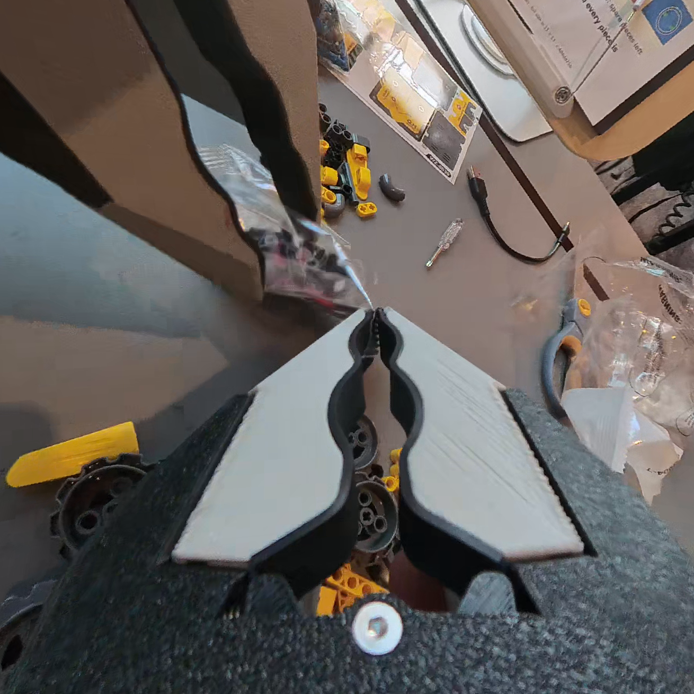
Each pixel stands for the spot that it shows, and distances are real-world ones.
Operator: Please estimate how far the point at column 605, row 275 lies from the point at column 507, row 648.
Robot: 47.8 cm
Operator: At what distance from the camera does the point at column 297, row 307 appear?
Robot: 23.3 cm
Operator: Determine whether the point at column 438, row 46 is positioned farther from the camera than the point at column 328, row 472. Yes or no?
Robot: yes
Operator: Which is closer: the point at column 605, row 275, the point at column 507, row 648?
Robot: the point at column 507, row 648
